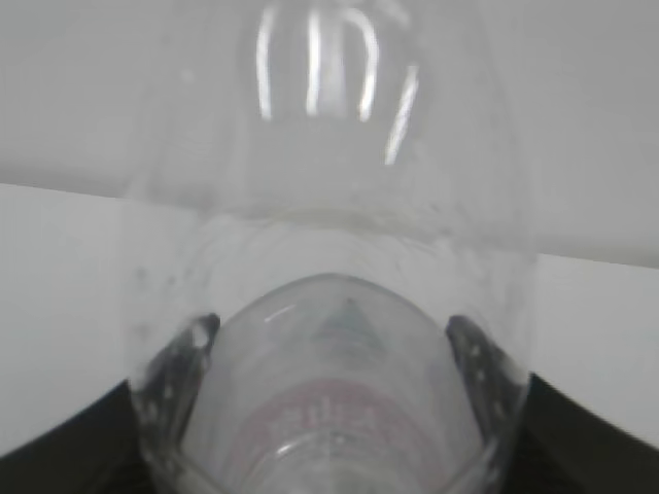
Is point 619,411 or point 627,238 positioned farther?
point 627,238

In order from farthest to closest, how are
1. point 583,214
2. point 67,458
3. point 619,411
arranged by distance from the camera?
point 583,214, point 619,411, point 67,458

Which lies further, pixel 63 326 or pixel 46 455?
pixel 63 326

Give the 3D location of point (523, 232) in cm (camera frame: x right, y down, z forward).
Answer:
(13.1, 0.2, 34.5)

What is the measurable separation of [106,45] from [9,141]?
0.13 meters

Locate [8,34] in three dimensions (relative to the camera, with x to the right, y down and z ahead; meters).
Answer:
(-0.210, -0.126, 0.330)

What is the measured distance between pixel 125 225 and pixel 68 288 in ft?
0.21

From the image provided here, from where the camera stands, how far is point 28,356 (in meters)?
0.26

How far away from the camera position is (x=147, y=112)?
0.35 metres

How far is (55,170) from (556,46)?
0.36 m

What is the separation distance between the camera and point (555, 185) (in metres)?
0.33

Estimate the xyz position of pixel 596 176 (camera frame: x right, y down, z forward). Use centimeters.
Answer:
(16.8, -3.3, 32.4)

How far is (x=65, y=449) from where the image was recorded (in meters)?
0.07

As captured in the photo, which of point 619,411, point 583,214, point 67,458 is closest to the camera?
point 67,458

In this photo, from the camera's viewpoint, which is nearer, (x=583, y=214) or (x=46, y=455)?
(x=46, y=455)

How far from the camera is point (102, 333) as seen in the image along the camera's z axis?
10.74 inches

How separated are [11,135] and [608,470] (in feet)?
1.41

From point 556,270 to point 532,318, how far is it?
0.05 metres

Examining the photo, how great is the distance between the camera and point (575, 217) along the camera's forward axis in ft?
1.13

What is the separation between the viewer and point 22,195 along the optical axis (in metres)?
0.37

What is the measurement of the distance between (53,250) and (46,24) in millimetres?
143

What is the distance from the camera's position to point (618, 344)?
0.28 meters

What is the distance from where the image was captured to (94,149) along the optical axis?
37.7 cm
